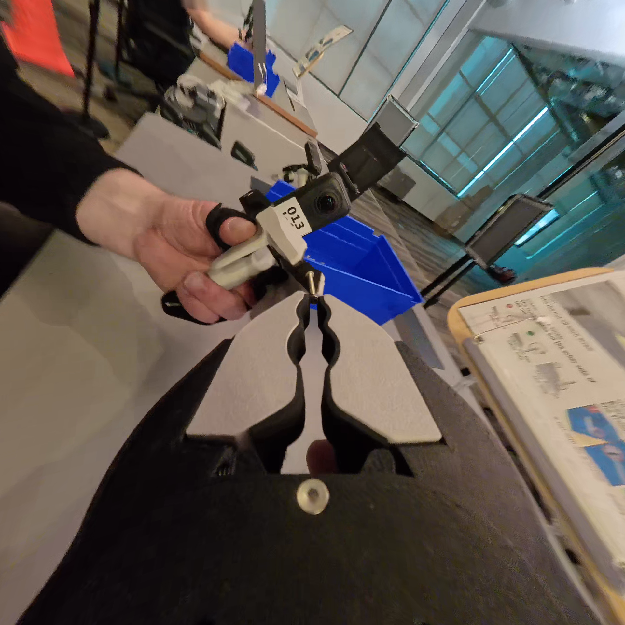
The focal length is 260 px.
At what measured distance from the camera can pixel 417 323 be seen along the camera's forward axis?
0.67 m

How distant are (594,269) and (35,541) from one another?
60.0cm

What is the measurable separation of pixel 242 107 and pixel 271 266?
4.811 feet

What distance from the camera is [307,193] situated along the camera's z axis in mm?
260

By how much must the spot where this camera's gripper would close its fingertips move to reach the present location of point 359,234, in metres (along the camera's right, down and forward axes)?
(0.107, -0.170, 0.454)

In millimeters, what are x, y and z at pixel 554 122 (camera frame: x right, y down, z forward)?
(4460, -3506, 4832)

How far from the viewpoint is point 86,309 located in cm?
25.9

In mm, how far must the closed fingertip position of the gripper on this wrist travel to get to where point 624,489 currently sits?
300

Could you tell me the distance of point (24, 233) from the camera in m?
0.28

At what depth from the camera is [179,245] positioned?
0.725 ft

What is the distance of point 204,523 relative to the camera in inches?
1.82

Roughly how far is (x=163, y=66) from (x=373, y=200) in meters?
3.63

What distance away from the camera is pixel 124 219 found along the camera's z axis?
0.774 feet

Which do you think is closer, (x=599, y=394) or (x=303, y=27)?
(x=599, y=394)

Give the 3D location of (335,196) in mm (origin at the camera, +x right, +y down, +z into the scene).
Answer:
(23, -116, 262)

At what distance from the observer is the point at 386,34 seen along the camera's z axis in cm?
394.1

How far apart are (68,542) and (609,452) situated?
41.8cm

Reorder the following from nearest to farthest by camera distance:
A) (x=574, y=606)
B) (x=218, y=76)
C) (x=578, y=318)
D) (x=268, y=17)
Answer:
(x=574, y=606), (x=578, y=318), (x=218, y=76), (x=268, y=17)

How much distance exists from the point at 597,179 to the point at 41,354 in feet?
20.84

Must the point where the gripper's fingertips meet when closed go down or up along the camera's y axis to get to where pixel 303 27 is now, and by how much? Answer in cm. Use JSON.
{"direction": "up", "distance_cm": 405.5}

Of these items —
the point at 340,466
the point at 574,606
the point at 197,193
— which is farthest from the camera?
the point at 197,193

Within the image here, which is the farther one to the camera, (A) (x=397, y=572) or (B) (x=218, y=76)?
(B) (x=218, y=76)

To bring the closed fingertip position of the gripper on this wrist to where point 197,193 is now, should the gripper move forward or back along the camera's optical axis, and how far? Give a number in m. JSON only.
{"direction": "forward", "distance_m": 0.338}

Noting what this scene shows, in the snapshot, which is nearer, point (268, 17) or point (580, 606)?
point (580, 606)

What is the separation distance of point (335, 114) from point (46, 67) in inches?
155.39

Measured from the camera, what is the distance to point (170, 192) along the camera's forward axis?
0.44 m

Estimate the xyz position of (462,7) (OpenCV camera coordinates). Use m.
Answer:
(2.161, -4.405, 3.789)
